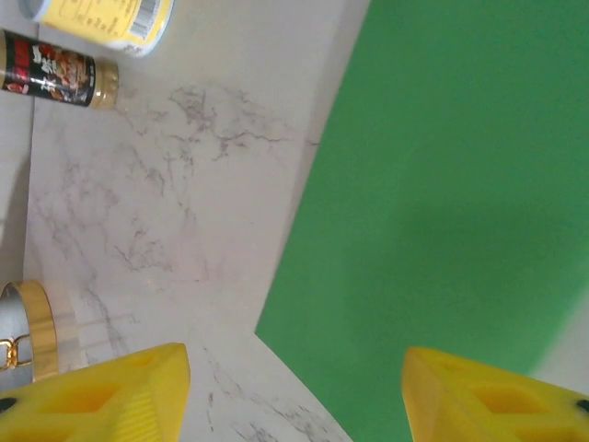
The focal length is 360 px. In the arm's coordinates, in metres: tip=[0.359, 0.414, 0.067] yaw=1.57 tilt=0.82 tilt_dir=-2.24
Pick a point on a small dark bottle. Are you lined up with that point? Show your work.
Small dark bottle: at (60, 69)
Going straight down, the gripper lands at: (387, 327)
Error right in the image ≈ -0.208 m
Error up in the image ≈ 0.143 m
Image right, in the arm's axes = (cos(yaw), sin(yaw)) = (cos(1.57), sin(1.57)) = (0.001, 1.000)
Image up, in the arm's axes = (-sin(yaw), cos(yaw)) = (-1.000, 0.001)
Move = error right × image right + error up × image up = -0.208 × (0.001, 1.000) + 0.143 × (-1.000, 0.001) = (-0.143, -0.208) m
New position = tip + move = (0.359, 0.414) + (-0.143, -0.208) = (0.216, 0.206) m
Length of the move = √((-0.143)² + (-0.208)²) = 0.252 m
Lined up (within 0.02 m)? 0.252 ≥ 0.02, so no
